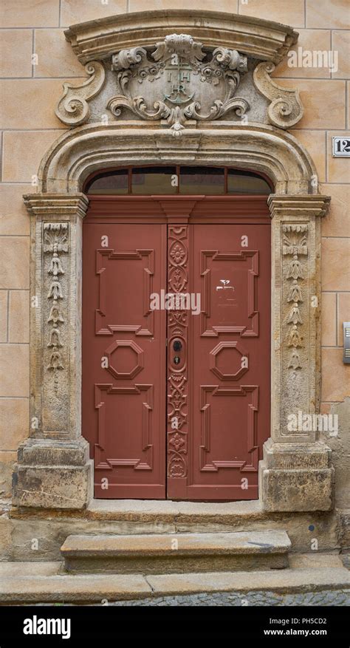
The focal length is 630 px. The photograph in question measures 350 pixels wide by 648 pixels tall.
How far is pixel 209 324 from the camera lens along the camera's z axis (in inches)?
221

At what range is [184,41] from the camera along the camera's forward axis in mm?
5211

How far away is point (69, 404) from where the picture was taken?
5.36 meters

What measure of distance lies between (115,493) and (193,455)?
77 cm

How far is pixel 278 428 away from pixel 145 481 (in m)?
1.27

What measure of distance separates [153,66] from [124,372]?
2.66 m

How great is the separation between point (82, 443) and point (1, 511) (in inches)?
34.7

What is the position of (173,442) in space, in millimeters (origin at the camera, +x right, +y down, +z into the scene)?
(-10, 1048, 5578)

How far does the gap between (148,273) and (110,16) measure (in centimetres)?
216

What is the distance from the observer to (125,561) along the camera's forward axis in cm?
499

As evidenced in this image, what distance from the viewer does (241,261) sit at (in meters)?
5.62

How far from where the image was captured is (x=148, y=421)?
5.59m

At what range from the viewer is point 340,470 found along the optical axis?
5348 mm

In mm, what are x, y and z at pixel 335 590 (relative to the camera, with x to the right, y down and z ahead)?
(1208, 2005, 4730)

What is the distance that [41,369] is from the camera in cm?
537

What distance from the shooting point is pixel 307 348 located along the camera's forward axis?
5.35 meters

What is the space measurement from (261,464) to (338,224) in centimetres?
216

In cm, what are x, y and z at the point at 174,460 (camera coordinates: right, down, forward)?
(0, 121, 558)
